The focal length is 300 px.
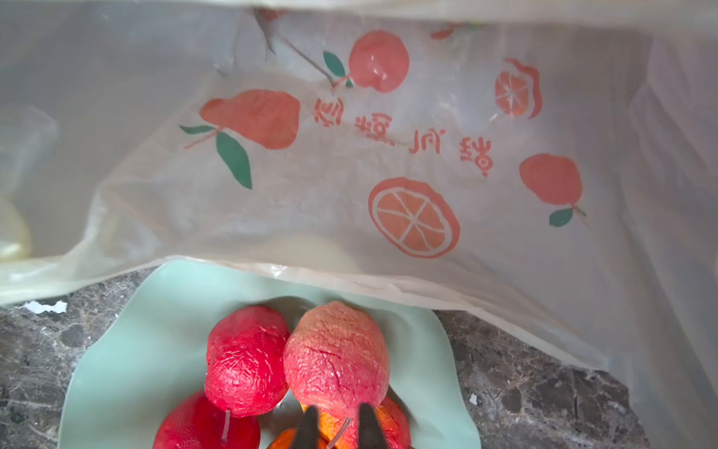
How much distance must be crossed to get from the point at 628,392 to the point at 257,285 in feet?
0.969

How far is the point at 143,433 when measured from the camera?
0.547 feet

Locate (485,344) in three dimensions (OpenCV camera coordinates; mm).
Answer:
(97, 87, 234)

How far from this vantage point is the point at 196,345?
174mm

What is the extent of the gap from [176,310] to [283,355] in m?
0.066

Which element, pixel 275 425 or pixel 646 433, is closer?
pixel 275 425

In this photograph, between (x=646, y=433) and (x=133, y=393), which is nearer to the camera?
(x=133, y=393)

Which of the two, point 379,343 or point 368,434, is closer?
point 368,434

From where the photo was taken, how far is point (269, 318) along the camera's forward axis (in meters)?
0.173

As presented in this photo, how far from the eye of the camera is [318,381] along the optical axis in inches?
5.57

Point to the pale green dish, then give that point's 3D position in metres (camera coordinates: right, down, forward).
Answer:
[112,388], at (-0.138, 0.085, 0.150)

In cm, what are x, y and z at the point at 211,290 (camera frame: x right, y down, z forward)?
(-8.6, 3.6, 16.4)

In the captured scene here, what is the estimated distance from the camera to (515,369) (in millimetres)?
236

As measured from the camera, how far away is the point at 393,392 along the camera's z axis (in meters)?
0.180

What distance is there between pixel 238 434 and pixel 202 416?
23 millimetres

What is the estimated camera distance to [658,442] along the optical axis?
24.5cm

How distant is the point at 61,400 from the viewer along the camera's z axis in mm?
192

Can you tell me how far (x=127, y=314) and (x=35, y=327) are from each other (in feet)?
0.414
